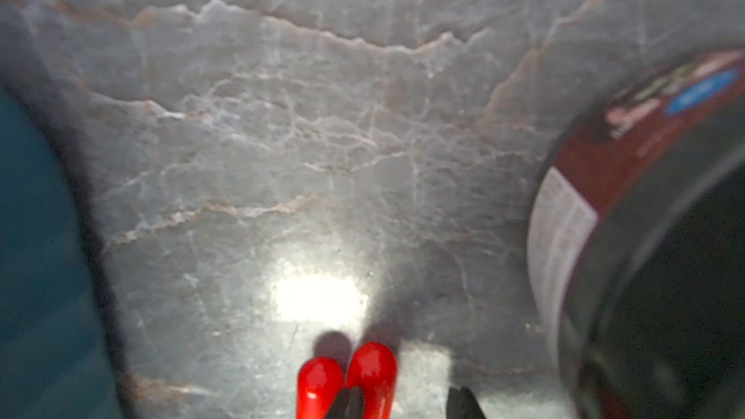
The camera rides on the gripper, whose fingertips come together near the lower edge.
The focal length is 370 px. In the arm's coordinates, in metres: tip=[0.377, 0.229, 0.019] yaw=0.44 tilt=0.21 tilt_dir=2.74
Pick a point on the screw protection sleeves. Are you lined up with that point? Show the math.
Screw protection sleeves: pixel (373, 378)
Where the gripper would land: (406, 392)
Gap right in the picture ≈ -0.008 m
Gap up in the picture ≈ 0.007 m
Picture right, in the arm's axes = (cos(yaw), sin(yaw)) = (cos(0.44), sin(0.44)) = (0.905, 0.426)
Picture up, in the arm's axes = (-sin(yaw), cos(yaw)) = (-0.426, 0.905)
Move = gap right × picture right + gap up × picture up = -0.008 × (0.905, 0.426) + 0.007 × (-0.426, 0.905) = (-0.010, 0.003) m
Target = tip + move = (0.377, 0.229) + (-0.010, 0.003) = (0.367, 0.232) m
Distance to move = √((-0.010)² + 0.003²) = 0.010 m
Lined up (within 0.02 m)? 0.010 < 0.02, so yes
